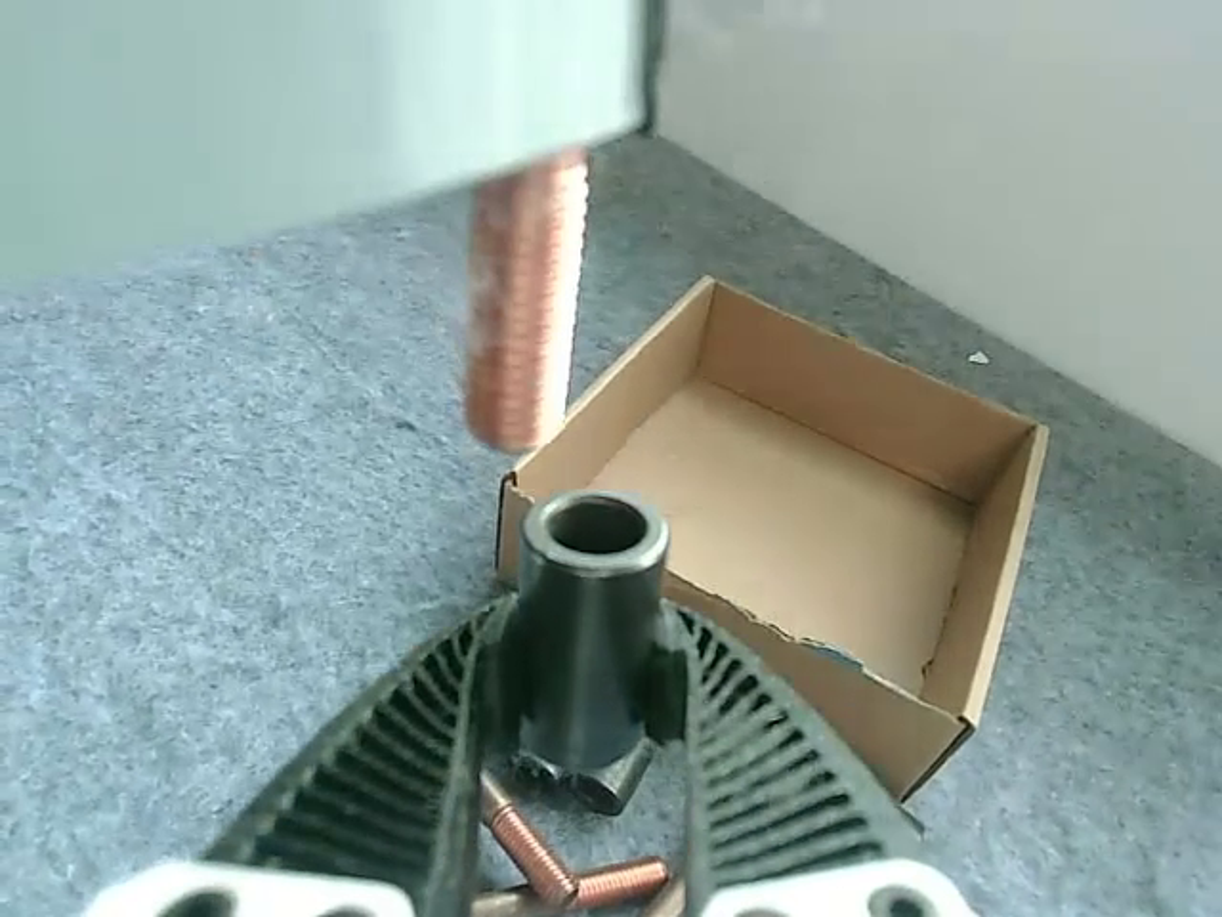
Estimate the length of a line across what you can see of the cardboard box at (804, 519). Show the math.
Physical size ≈ 15.2 cm
Edges: (582, 396), (1001, 629)
Size in the image = √((1001 - 582)² + (629 - 396)²) = 479 px
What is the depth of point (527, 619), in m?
0.108
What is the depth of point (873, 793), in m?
0.086
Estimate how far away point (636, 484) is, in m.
0.344
